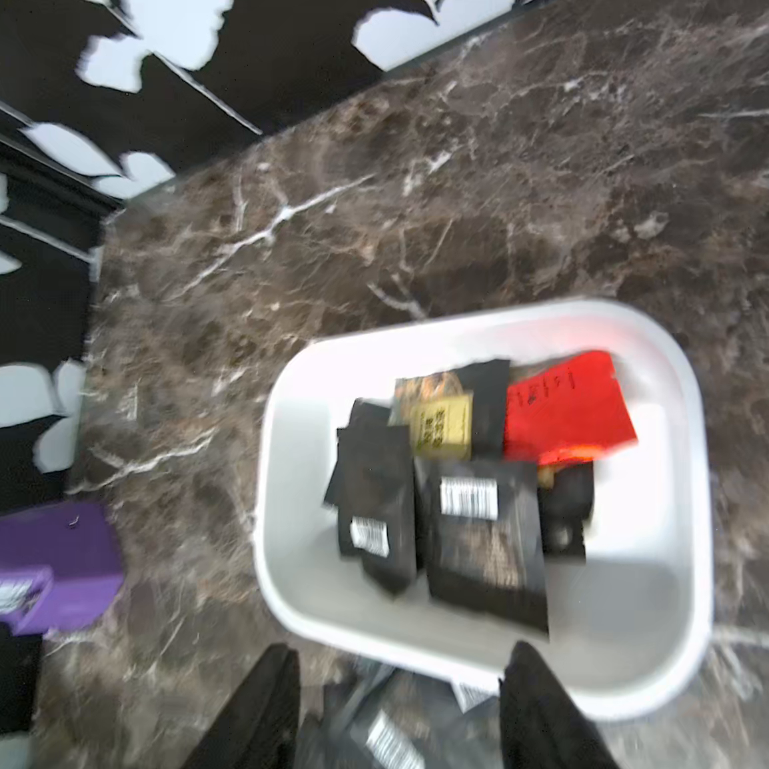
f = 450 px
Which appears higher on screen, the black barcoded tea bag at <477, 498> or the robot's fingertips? The black barcoded tea bag at <477, 498>.
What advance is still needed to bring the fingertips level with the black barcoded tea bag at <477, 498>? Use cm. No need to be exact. 13
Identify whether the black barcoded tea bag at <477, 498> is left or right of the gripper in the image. right
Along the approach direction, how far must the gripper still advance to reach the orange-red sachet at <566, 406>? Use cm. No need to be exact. 15
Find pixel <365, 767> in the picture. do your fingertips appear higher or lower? Higher.
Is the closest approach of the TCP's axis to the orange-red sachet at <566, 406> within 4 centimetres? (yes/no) No.
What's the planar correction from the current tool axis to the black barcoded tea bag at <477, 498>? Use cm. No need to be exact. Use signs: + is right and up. [4, -6]
